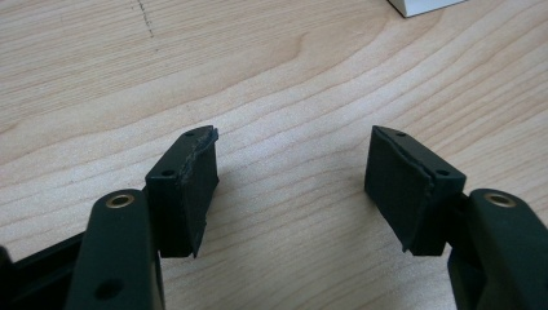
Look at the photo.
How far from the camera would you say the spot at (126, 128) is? 11.8 centimetres
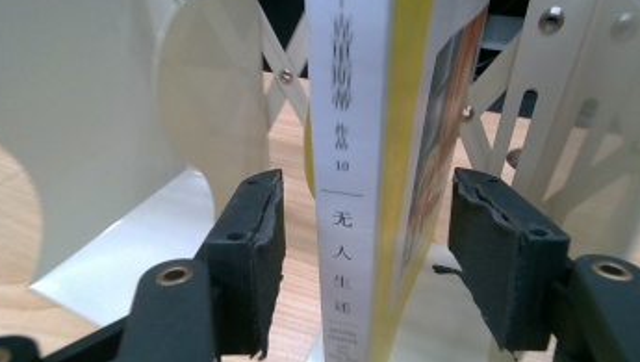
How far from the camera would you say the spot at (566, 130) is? 17.3 centimetres
